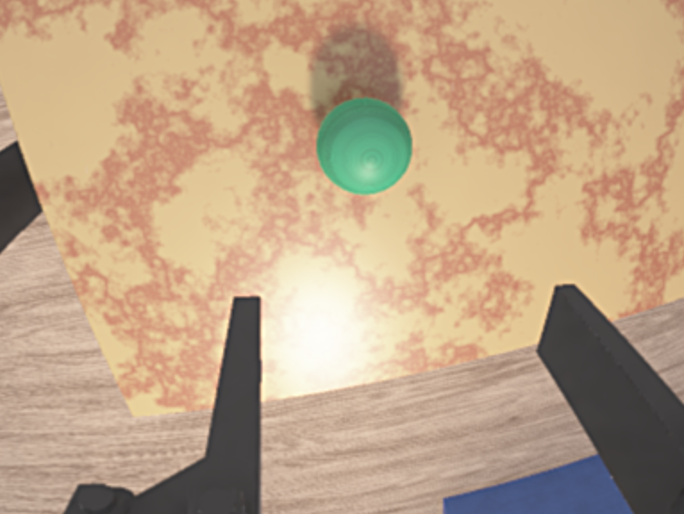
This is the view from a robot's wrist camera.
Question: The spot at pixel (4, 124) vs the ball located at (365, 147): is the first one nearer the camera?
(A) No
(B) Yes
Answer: A

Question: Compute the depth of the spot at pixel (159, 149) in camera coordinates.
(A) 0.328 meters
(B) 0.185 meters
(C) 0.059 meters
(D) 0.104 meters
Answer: A

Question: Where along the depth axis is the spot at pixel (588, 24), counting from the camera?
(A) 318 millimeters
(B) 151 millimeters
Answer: A

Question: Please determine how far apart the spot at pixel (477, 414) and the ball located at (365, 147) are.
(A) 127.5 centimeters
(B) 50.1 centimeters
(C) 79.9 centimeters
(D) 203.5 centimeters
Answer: A

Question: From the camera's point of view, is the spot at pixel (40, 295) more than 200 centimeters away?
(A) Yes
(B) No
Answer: B

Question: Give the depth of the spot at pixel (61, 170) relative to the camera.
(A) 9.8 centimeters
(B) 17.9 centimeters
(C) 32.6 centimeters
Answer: C

